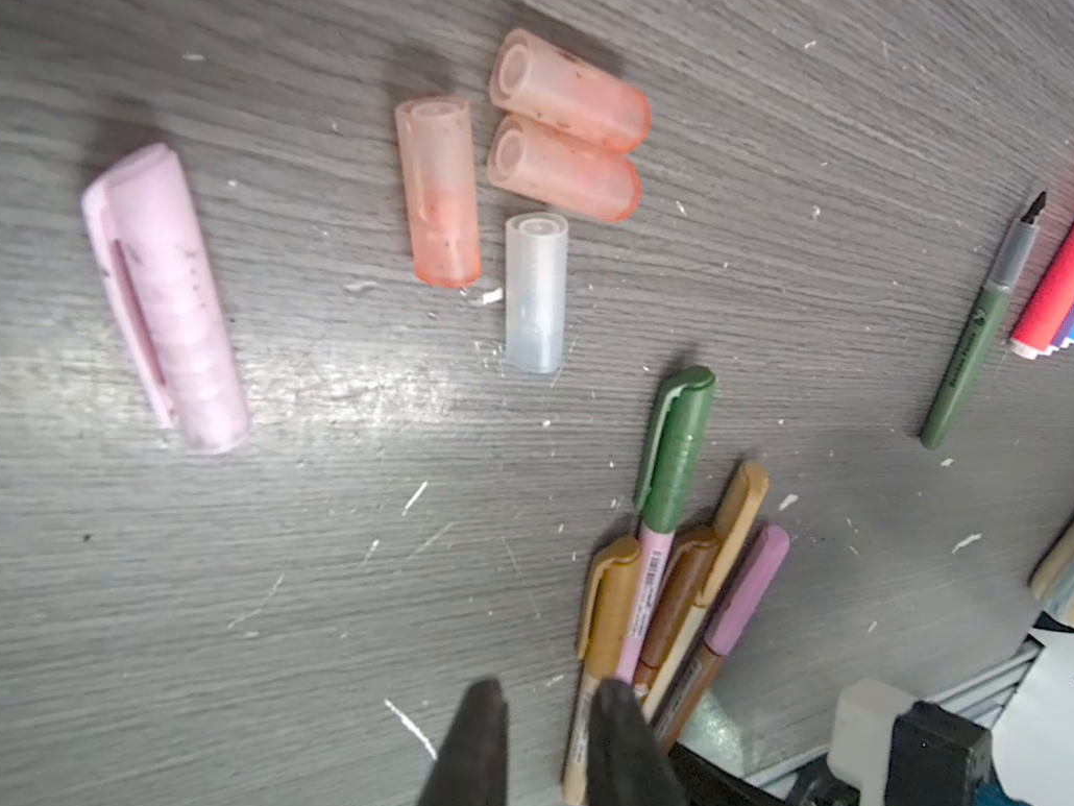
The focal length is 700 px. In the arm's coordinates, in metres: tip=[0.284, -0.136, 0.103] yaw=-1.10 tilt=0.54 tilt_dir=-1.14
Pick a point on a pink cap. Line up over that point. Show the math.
Pink cap: pixel (165, 298)
Spot straight below the gripper: (328, 386)
Error right in the picture ~ -0.029 m
Error up in the picture ~ 0.034 m
Picture right, in the arm's axes = (cos(yaw), sin(yaw)) = (cos(-1.10), sin(-1.10)) = (0.454, -0.891)
Picture up, in the arm's axes = (-sin(yaw), cos(yaw)) = (0.891, 0.454)
Move = error right * picture right + error up * picture up = -0.029 * (0.454, -0.891) + 0.034 * (0.891, 0.454) = (0.017, 0.041) m
Target = tip + move = (0.284, -0.136) + (0.017, 0.041) = (0.301, -0.095) m
Length of the move = sqrt(0.017**2 + 0.041**2) = 0.044 m
Lined up before moving (within 0.02 m)? 0.044 >= 0.02, so no
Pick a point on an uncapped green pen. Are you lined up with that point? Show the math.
Uncapped green pen: pixel (980, 335)
Spot straight below the gripper: (328, 386)
Error right in the picture ~ 0.288 m
Error up in the picture ~ -0.063 m (measured parallel to the ground, though from here the point appears above the landing spot)
Picture right, in the arm's axes = (cos(yaw), sin(yaw)) = (cos(-1.10), sin(-1.10)) = (0.454, -0.891)
Picture up, in the arm's axes = (-sin(yaw), cos(yaw)) = (0.891, 0.454)
Move = error right * picture right + error up * picture up = 0.288 * (0.454, -0.891) + (-0.063) * (0.891, 0.454) = (0.075, -0.285) m
Target = tip + move = (0.284, -0.136) + (0.075, -0.285) = (0.359, -0.421) m
Length of the move = sqrt(0.075**2 + (-0.285)**2) = 0.295 m
Lined up (within 0.02 m)? 0.295 >= 0.02, so no
